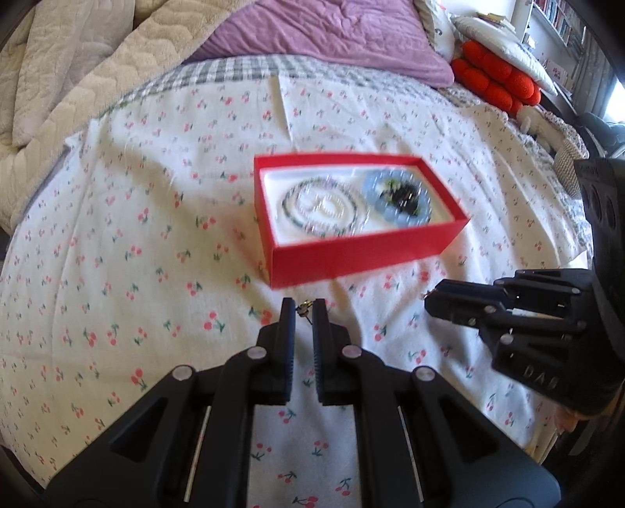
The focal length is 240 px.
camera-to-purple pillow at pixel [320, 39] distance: 427mm
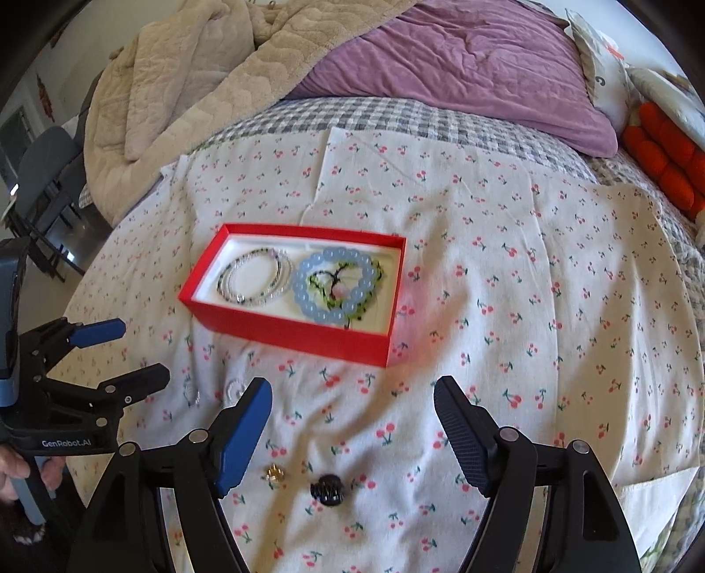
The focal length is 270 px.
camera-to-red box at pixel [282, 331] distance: 195mm
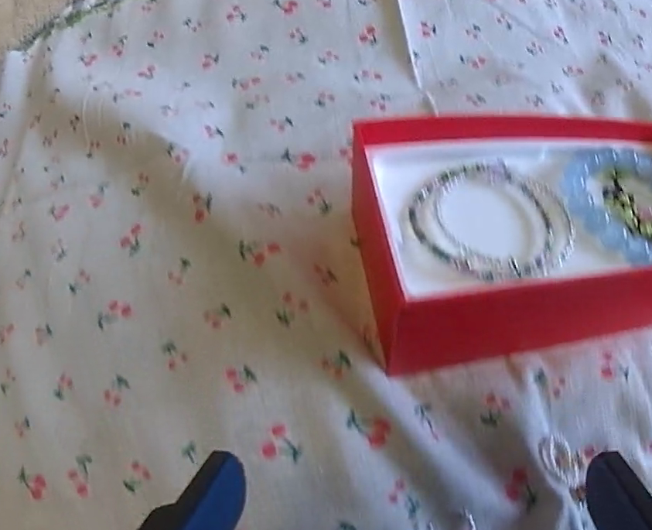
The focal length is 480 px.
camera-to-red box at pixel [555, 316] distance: 164mm
